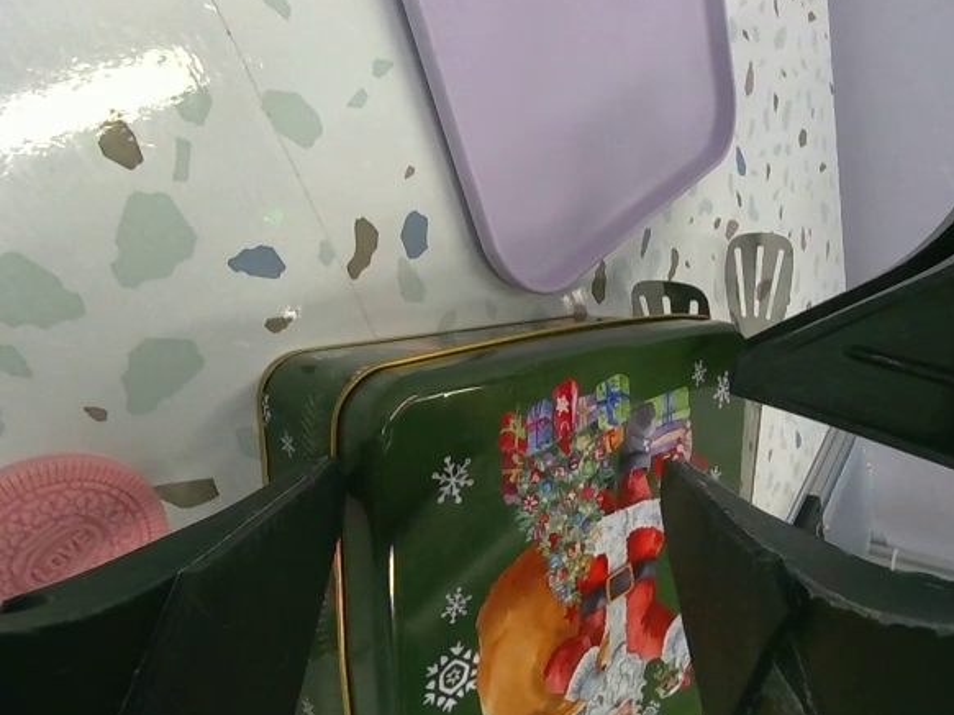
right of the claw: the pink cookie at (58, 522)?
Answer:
No.
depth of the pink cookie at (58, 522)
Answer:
5.7 inches.
